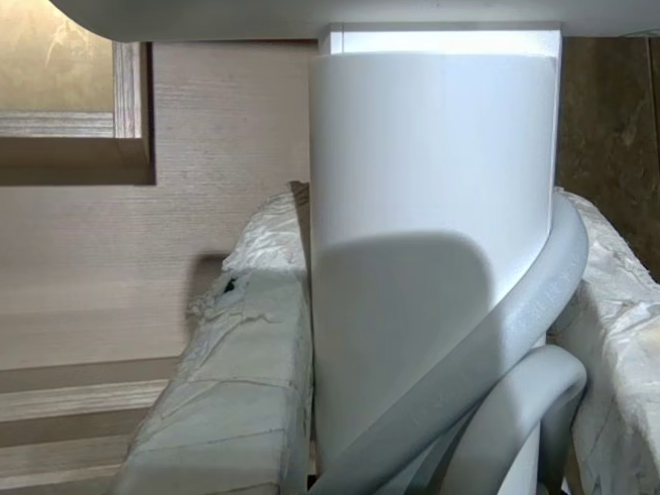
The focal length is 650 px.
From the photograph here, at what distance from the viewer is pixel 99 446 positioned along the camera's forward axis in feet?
1.230

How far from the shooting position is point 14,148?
476mm

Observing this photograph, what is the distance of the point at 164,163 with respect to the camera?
573 millimetres

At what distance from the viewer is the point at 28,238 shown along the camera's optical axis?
1.788 feet

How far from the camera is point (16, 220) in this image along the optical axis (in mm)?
544

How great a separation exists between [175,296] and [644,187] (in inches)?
15.53

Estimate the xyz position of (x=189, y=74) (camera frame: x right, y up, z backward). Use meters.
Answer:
(-0.121, 0.152, -0.582)

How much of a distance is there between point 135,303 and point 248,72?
22.6 cm

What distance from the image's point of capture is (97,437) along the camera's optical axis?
1.262ft

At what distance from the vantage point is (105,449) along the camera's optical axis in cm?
37.3

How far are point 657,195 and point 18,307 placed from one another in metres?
0.510

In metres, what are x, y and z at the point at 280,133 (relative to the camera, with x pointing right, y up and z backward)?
(-0.043, 0.103, -0.596)

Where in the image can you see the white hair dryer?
[425, 131]

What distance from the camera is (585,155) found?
566 mm

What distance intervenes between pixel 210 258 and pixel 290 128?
138 mm
